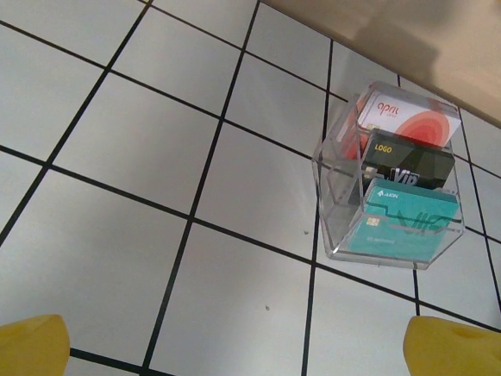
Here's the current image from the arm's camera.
Do you have the black card in sight? Answer yes or no.
=> Yes
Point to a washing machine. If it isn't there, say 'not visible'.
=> not visible
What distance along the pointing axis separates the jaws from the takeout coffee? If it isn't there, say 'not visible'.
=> not visible
Along the hand's up/down axis, how far is the white-and-red card at (409, 121) from the gripper's pointing line? If it isn't there, say 'not visible'.
=> Target offset 16 mm up.
